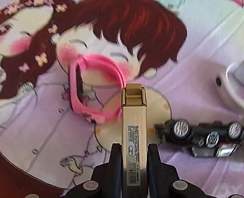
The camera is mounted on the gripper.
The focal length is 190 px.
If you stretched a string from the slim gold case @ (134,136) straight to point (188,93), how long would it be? 0.081 metres.
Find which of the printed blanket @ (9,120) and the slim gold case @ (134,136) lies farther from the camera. The printed blanket.
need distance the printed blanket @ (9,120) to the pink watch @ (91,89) 0.084 metres.
